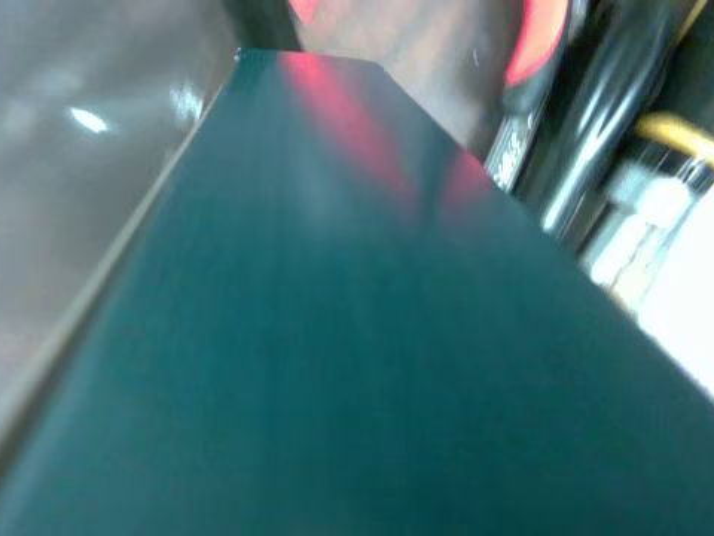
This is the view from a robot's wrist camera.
viewer distance to the spot at column 580, row 66: 4.9 inches
viewer distance to the spot at column 567, row 21: 4.7 inches
camera range to the spot at column 464, row 96: 5.8 inches
dist the spot at column 66, row 182 to the spot at column 680, row 36: 7.4 inches
farther of the spot at column 606, row 29 and the spot at column 417, row 42: The spot at column 417, row 42
depth reading for the spot at column 66, row 182: 6.5 inches
